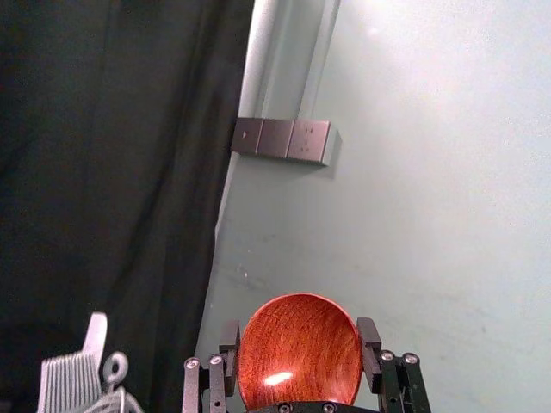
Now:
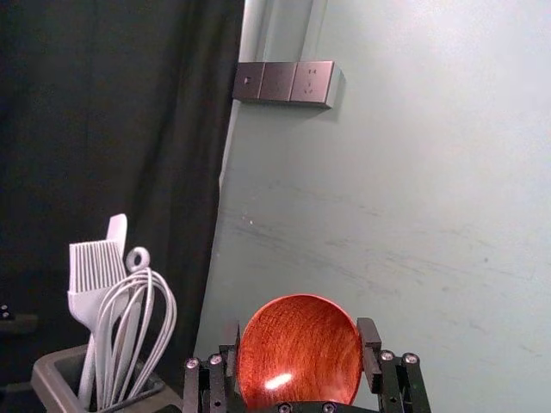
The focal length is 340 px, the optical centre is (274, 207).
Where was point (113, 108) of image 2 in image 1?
[112, 161]
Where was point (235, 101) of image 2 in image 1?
[233, 153]
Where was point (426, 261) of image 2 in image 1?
[423, 327]
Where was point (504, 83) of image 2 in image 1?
[496, 153]
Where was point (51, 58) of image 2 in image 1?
[54, 115]
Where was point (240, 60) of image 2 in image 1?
[239, 115]
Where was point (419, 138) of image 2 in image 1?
[414, 201]
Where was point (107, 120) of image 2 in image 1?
[105, 172]
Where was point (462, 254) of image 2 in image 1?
[459, 322]
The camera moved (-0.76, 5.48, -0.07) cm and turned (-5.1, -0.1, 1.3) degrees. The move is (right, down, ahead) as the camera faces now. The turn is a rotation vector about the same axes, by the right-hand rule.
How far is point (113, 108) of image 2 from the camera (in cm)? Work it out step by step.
Match in image 1: (112, 161)
Lens distortion: small
With the camera's turn undone = (112, 161) rotated by (5.1, 0.1, -1.3) degrees = (109, 134)
Disparity in y = 134 - 108 = 26 px
Pixels from centre = 134 - 207 = -73 px
Depth = (focal length × move down - pixels from centre × move ahead) / disparity = (340 × 5.48 - (-73) × (-0.07)) / 26 = (1863.2 - 5.11) / 26 = 1858.09 / 26 = 71.5 cm
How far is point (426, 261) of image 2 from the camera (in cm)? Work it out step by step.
Match in image 1: (423, 327)
Lens distortion: small
With the camera's turn undone = (423, 327) rotated by (5.1, 0.1, -1.3) degrees = (422, 291)
Disparity in y = 291 - 261 = 30 px
Pixels from centre = 291 - 207 = 84 px
Depth = (focal length × move down - pixels from centre × move ahead) / disparity = (340 × 5.48 - 84 × (-0.07)) / 30 = (1863.2 - (-5.88)) / 30 = 1869.08 / 30 = 62.3 cm
